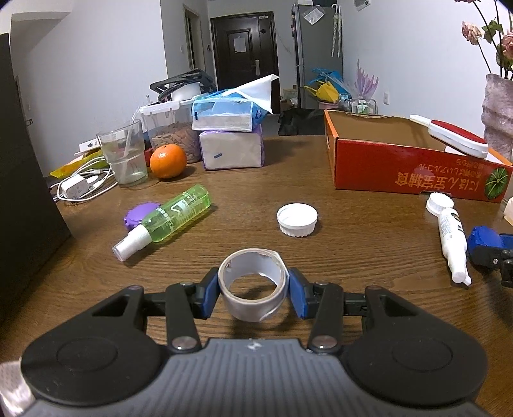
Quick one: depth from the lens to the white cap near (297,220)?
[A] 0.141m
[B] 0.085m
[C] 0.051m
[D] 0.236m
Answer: D
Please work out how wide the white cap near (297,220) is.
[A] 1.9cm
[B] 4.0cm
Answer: B
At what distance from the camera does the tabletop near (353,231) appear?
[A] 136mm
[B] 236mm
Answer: B
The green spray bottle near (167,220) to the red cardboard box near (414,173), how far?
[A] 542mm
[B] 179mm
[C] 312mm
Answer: C
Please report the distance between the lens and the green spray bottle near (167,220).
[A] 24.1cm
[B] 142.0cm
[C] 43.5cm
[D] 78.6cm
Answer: A
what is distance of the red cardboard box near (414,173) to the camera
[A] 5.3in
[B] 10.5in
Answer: B
